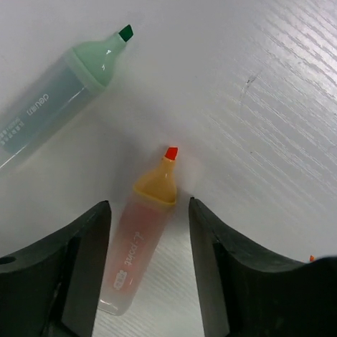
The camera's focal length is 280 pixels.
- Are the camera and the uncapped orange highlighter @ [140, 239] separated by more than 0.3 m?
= no
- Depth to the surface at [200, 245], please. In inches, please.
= 4
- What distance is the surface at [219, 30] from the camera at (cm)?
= 12
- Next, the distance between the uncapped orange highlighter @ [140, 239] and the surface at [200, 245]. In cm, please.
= 4
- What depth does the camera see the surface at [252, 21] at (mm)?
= 123
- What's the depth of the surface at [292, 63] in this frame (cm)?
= 13
